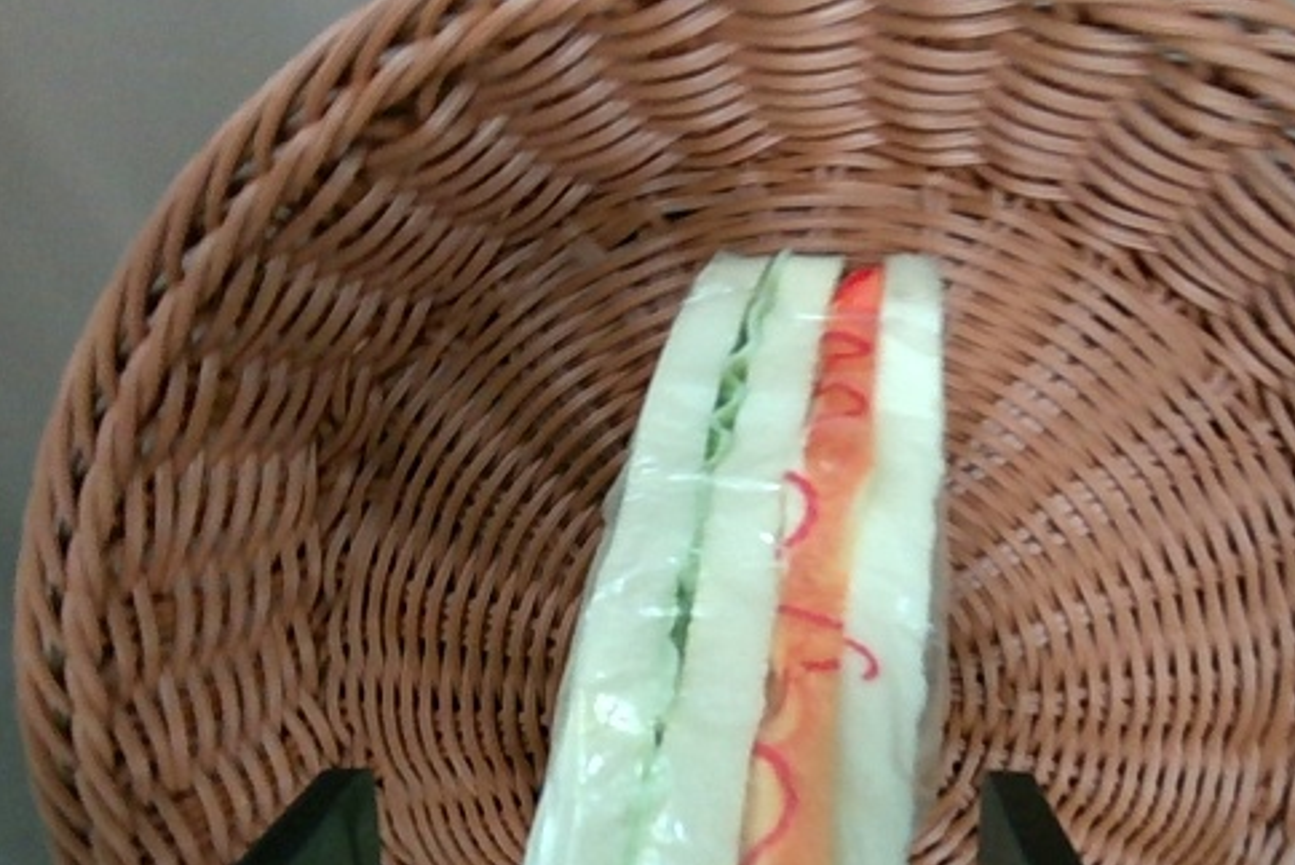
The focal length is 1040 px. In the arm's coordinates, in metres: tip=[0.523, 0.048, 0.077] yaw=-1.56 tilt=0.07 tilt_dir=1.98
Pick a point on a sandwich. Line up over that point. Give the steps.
Sandwich: at (758, 684)
Going straight down, the gripper lands at: (687, 788)
Gap right in the image ~ 0.012 m
Gap up in the image ~ 0.025 m
Image right, in the arm's axes = (cos(yaw), sin(yaw)) = (cos(-1.56), sin(-1.56)) = (0.011, -1.000)
Image up, in the arm's axes = (-sin(yaw), cos(yaw)) = (1.000, 0.011)
Move = gap right * image right + gap up * image up = 0.012 * (0.011, -1.000) + 0.025 * (1.000, 0.011) = (0.025, -0.012) m
New position = tip + move = (0.523, 0.048) + (0.025, -0.012) = (0.548, 0.036) m
Distance to move = sqrt(0.025**2 + (-0.012)**2) = 0.028 m
Lined up already (within 0.02 m)? 0.028 >= 0.02, so no
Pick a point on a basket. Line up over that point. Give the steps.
Basket: at (306, 413)
Going straight down, the gripper lands at: (687, 788)
Gap right in the image ~ -0.084 m
Gap up in the image ~ 0.052 m
Image right, in the arm's axes = (cos(yaw), sin(yaw)) = (cos(-1.56), sin(-1.56)) = (0.011, -1.000)
Image up, in the arm's axes = (-sin(yaw), cos(yaw)) = (1.000, 0.011)
Move = gap right * image right + gap up * image up = -0.084 * (0.011, -1.000) + 0.052 * (1.000, 0.011) = (0.051, 0.085) m
New position = tip + move = (0.523, 0.048) + (0.051, 0.085) = (0.574, 0.133) m
Distance to move = sqrt(0.051**2 + 0.085**2) = 0.099 m
Lined up already (within 0.02 m)? 0.099 >= 0.02, so no
